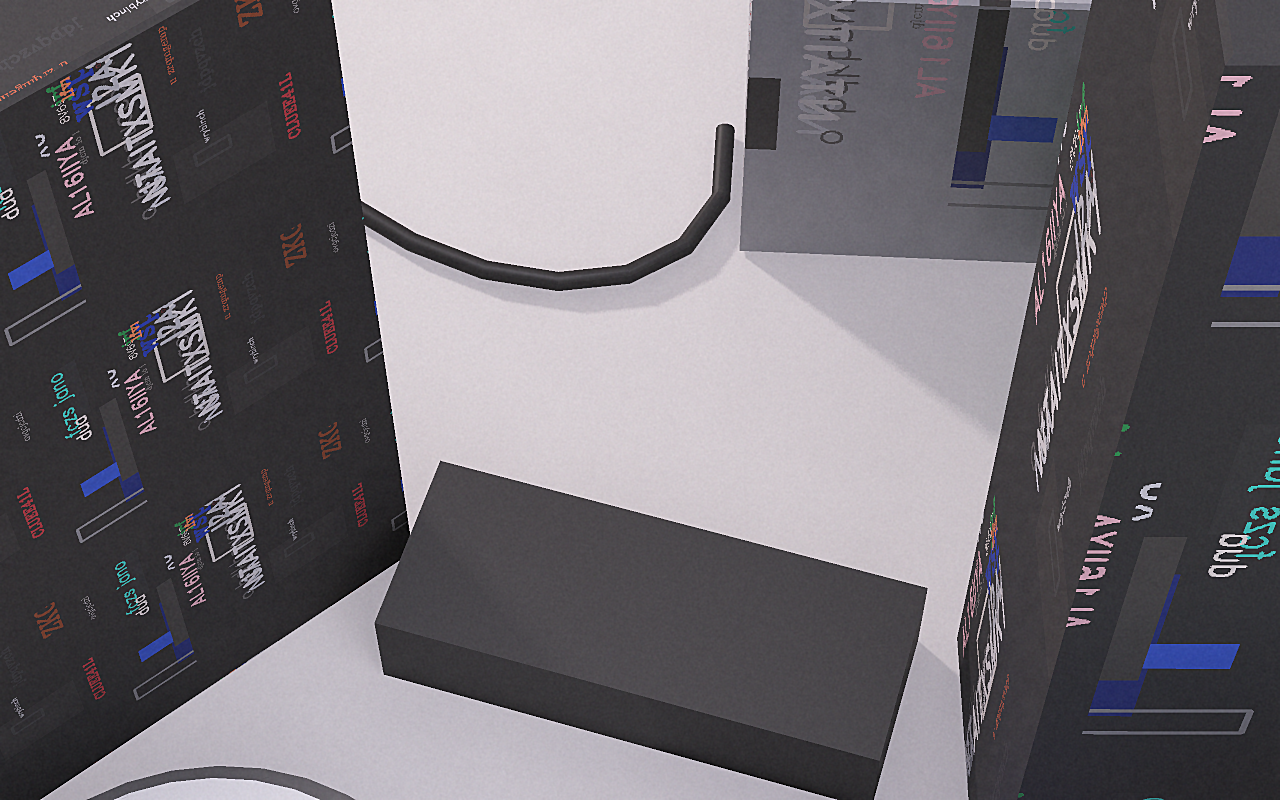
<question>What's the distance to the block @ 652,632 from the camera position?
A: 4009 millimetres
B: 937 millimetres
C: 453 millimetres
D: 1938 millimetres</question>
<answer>C</answer>
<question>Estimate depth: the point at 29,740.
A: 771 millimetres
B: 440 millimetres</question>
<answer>B</answer>
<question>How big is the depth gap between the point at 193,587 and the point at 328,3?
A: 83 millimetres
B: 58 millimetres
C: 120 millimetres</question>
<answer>A</answer>
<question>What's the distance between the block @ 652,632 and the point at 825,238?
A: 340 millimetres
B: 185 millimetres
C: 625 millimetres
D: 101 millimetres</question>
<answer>D</answer>
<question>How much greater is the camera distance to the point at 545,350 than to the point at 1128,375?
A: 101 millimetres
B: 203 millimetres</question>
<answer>B</answer>
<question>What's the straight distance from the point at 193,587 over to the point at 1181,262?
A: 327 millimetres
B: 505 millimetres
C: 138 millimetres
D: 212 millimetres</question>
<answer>D</answer>
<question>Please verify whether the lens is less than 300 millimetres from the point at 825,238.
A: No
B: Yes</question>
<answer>A</answer>
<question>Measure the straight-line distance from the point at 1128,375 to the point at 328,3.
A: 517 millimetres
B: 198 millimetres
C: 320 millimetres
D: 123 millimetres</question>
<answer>D</answer>
